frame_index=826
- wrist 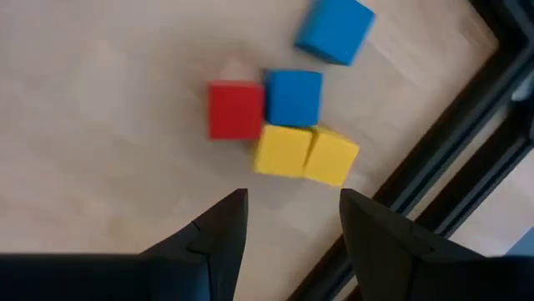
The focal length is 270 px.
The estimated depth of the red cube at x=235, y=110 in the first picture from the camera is 146mm.
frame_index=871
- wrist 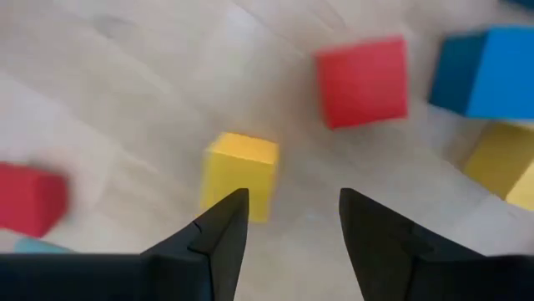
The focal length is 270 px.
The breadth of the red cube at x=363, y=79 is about 31mm.
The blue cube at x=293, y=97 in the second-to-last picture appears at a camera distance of 150mm.
